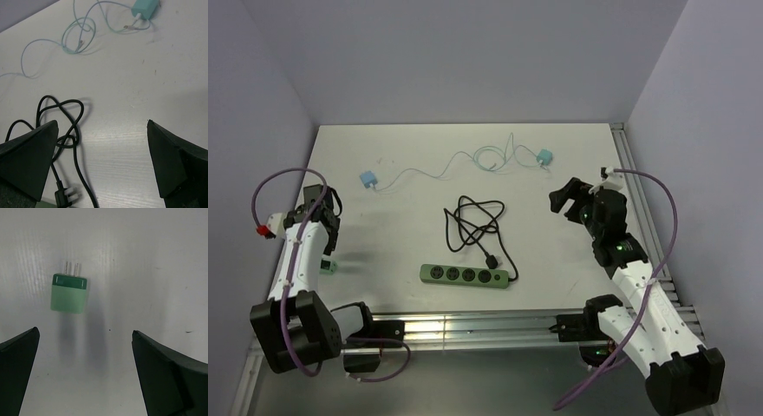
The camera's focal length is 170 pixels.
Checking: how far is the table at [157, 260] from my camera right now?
0.236 m
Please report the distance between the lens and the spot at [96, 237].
0.216 m
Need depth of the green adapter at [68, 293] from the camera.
0.204 m
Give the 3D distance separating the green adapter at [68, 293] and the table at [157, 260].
0.129 m
